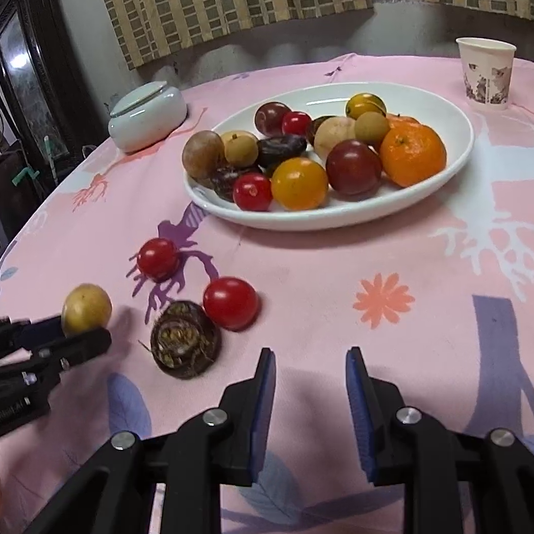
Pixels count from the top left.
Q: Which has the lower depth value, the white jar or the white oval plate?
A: The white oval plate
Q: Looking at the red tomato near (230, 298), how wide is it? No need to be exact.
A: Around 0.03 meters
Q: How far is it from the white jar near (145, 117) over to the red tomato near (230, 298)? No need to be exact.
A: Around 0.39 meters
